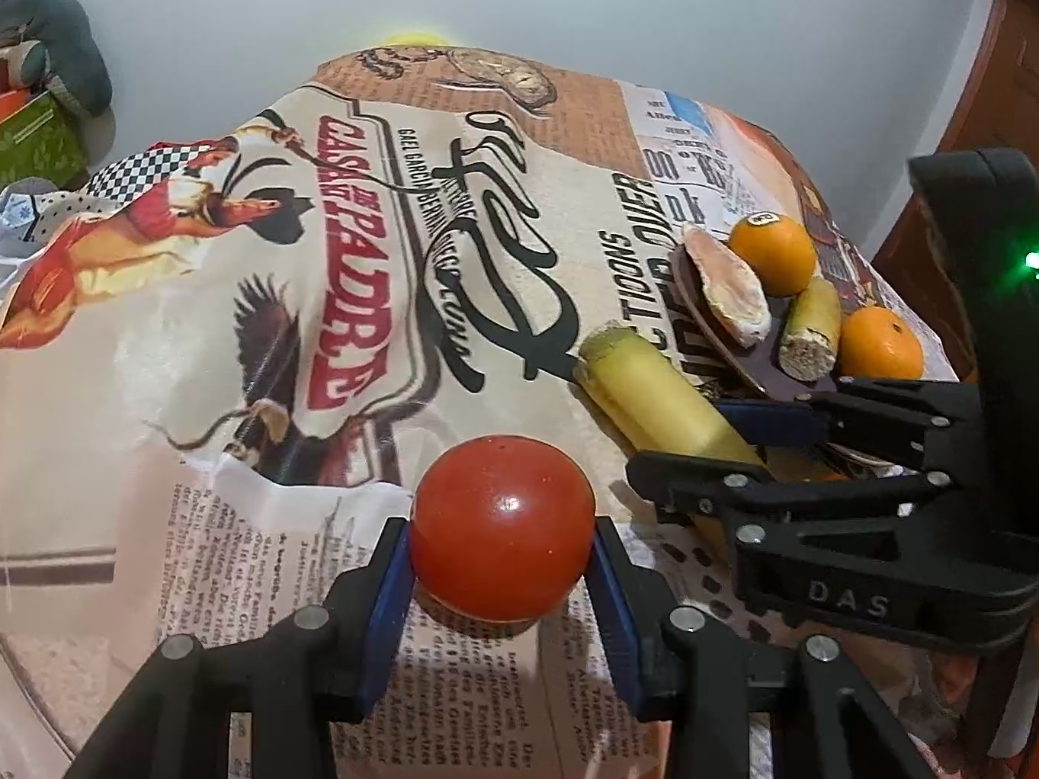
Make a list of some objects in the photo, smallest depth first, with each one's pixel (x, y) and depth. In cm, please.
orange fruit: [875, 342]; 21.5 cm
brown plate: [757, 365]; 23.0 cm
orange fruit: [777, 248]; 24.2 cm

